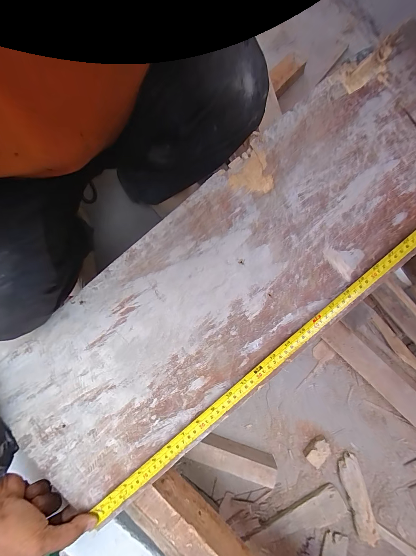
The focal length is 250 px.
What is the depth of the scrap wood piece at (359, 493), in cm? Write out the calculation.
Edges: (344, 452), (373, 546)
Physical size ≈ 21.1 cm
Size in the image = √((373 − 344)² + (546 − 452)²) = 98 px
Distance from the camera = focal length × physical size / size in the image = 250 × 21.1 / 98 = 53.8 cm
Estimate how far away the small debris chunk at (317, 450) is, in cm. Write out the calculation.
Edges: (326, 440), (308, 463)
Physical size ≈ 6.5 cm
Size in the image = √((326 − 308)² + (463 − 440)²) = 29 px
Distance from the camera = focal length × physical size / size in the image = 250 × 6.5 / 29 = 56.0 cm
